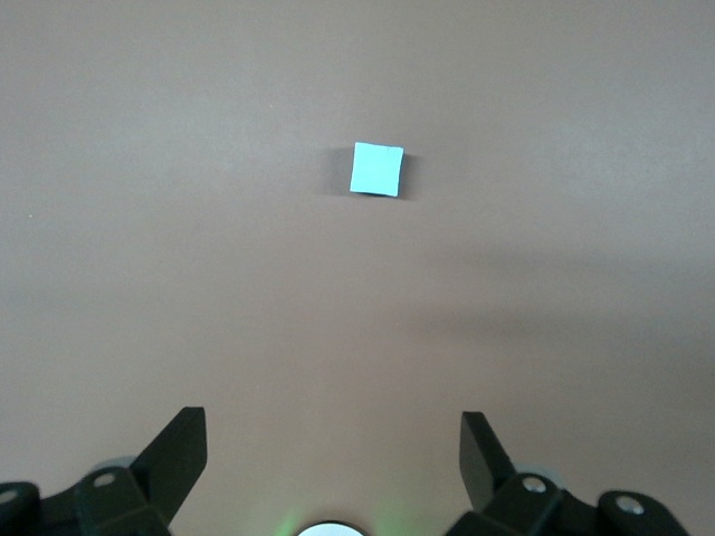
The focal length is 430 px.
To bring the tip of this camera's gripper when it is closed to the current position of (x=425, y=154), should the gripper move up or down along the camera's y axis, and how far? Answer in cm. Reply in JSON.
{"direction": "up", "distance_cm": 22.0}

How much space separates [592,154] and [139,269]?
648mm

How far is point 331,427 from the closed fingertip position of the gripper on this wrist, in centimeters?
51.9

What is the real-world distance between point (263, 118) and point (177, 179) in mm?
147

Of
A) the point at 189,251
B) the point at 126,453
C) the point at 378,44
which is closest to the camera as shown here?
the point at 378,44

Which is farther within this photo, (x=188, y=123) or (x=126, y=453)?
(x=126, y=453)

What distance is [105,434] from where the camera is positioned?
0.67m

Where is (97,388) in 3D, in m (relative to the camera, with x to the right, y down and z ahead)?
(-0.404, 0.177, 0.658)

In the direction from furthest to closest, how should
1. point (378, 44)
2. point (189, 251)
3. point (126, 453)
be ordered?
point (126, 453), point (189, 251), point (378, 44)

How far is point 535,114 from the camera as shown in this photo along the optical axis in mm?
563

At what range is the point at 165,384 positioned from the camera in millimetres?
653

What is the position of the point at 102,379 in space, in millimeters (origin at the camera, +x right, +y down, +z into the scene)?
(-395, 162, 655)

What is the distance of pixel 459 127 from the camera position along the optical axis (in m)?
0.57

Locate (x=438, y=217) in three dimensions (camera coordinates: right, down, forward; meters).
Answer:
(0.106, -0.076, 0.592)

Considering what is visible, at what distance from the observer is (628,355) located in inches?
24.09

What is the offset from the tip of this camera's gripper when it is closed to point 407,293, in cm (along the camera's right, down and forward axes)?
(7.5, -3.4, 44.7)

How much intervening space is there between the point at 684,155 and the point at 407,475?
0.59 metres

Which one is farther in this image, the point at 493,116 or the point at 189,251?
the point at 189,251

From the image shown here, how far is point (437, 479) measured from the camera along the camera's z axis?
0.66 m

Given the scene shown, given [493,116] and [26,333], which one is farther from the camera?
[26,333]

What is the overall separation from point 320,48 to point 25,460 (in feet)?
2.54

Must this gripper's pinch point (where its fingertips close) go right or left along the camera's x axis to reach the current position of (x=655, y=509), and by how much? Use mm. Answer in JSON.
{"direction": "right", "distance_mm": 75}

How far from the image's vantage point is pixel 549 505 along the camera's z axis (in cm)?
9.8

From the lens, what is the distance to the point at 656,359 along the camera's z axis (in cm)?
61.1

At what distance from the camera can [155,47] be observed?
0.57m

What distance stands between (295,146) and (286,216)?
9.4 centimetres

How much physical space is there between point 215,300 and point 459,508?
1.609ft
